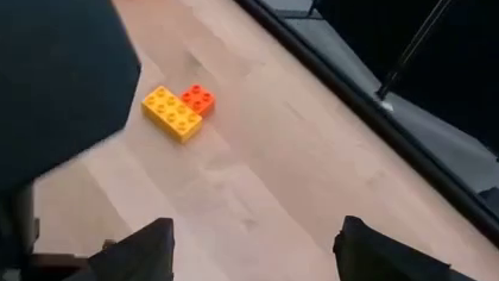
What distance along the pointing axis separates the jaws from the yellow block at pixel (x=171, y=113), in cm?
About 31.7 cm
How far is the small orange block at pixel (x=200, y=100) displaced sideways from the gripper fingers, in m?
0.036 m left
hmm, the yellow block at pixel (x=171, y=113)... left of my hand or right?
Left
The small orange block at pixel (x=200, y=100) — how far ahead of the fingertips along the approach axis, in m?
About 0.337 m
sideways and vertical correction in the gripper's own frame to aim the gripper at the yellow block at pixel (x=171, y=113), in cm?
6.6 cm left; 3.9 cm down
